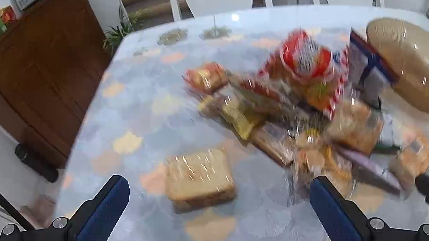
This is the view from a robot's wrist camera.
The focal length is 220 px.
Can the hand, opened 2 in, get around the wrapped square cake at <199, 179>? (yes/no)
no
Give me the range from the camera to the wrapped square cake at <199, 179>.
Looks like 239 mm.
